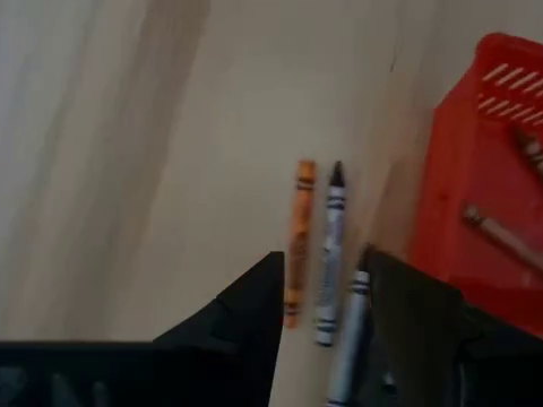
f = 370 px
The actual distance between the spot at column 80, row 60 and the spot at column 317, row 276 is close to 5.9 inches.
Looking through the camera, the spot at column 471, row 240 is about 7.3 inches away.
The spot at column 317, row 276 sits 7.2 inches from the camera.
